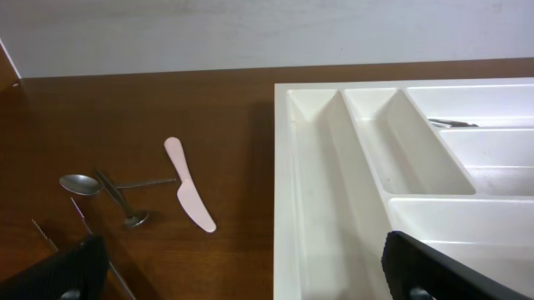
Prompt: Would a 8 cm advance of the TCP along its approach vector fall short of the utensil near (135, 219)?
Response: Yes

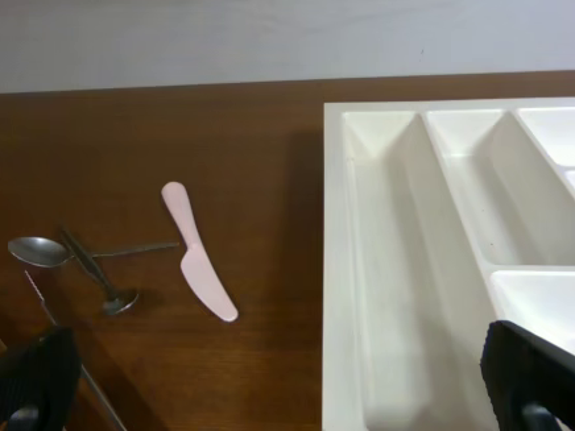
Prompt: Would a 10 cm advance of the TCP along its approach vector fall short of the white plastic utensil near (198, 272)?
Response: Yes

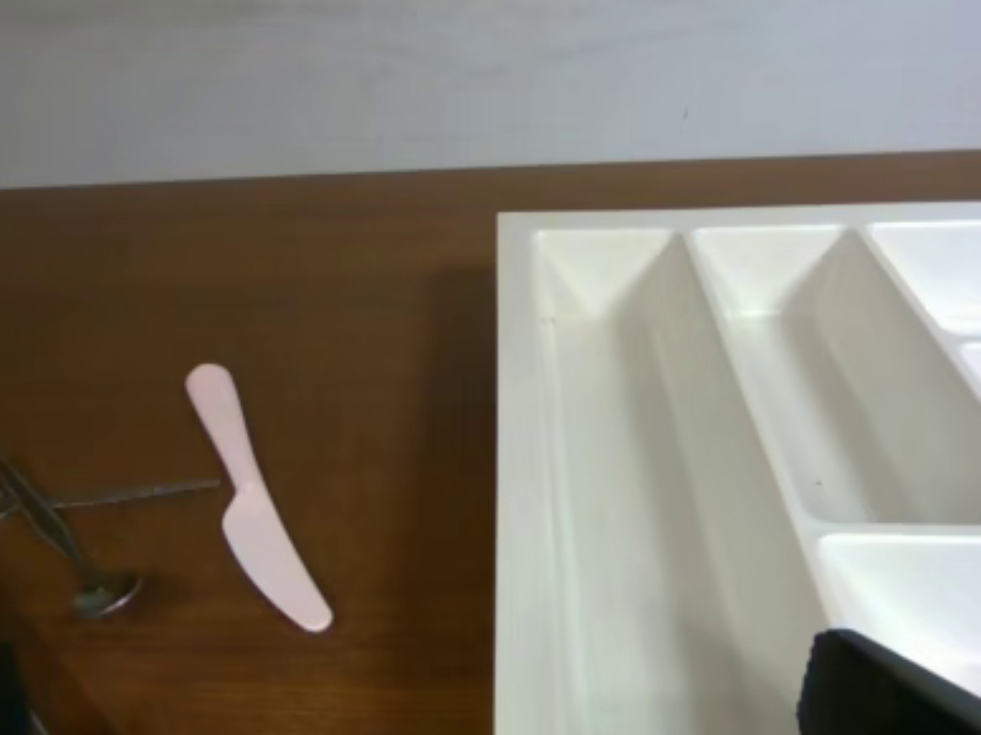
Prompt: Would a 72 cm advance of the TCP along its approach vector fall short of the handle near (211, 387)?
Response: No

